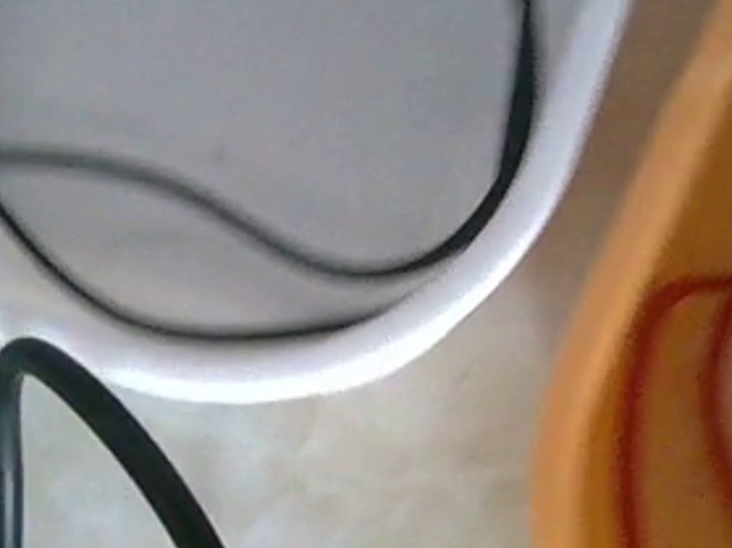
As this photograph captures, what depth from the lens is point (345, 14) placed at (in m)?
0.221

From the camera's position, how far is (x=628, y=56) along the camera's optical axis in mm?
213

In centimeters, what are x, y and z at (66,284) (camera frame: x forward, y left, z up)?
(20.8, 6.2, -0.2)

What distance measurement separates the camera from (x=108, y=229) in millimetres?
212

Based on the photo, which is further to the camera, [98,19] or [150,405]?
[98,19]

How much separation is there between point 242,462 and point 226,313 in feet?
0.097

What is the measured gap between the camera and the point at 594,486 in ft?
0.478

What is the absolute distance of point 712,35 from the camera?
5.69 inches

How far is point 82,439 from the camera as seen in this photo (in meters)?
0.204

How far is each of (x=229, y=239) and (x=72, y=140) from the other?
0.142 feet

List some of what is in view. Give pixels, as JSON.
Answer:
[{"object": "black wire", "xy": [190, 533]}]

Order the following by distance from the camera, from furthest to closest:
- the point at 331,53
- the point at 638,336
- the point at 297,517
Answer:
1. the point at 331,53
2. the point at 297,517
3. the point at 638,336

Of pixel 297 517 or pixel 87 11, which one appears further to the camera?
pixel 87 11

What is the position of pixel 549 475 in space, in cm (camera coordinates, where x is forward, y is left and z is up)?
(13.2, -2.2, -2.5)

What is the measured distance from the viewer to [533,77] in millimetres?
210

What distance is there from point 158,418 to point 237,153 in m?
0.057

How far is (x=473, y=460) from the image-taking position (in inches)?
7.69

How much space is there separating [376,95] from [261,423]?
7.1 centimetres
